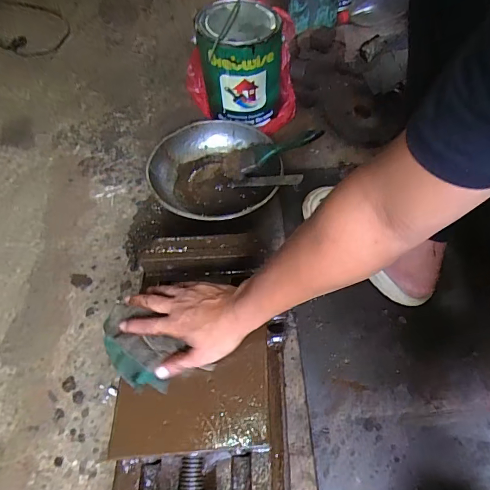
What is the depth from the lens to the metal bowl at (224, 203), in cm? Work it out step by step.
Opposite edges: (150, 187), (278, 188)
True size across the line of sight ≈ 25.1 cm
Apparent size = sqrt((278 - 150)^2 + (188 - 187)^2) = 128 px
Focal length ≈ 380 px
Depth = focal length * true size / apparent size = 380 * 25.1 / 128 = 74.5 cm
